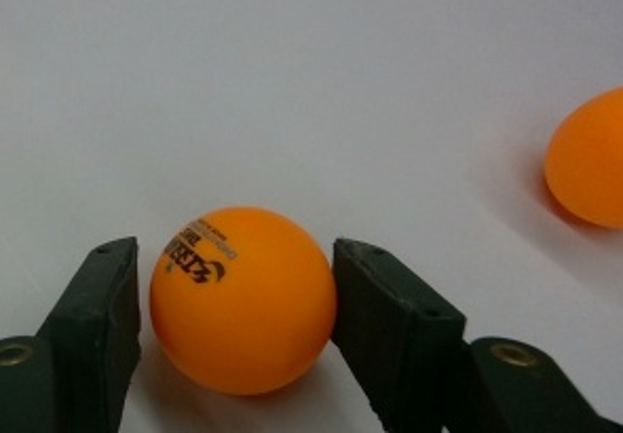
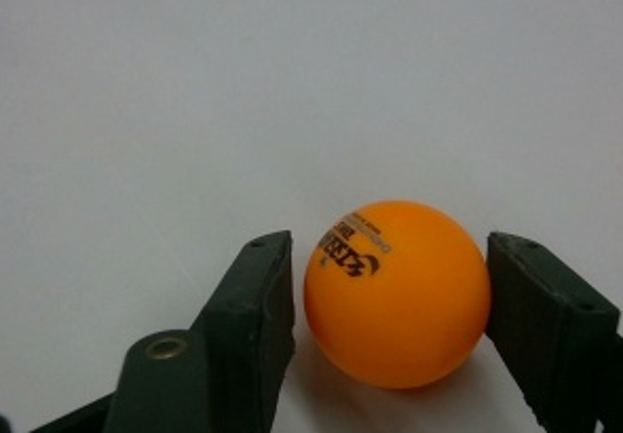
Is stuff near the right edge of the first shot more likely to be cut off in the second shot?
Yes.
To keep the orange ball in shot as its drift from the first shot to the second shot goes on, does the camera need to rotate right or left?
Right.
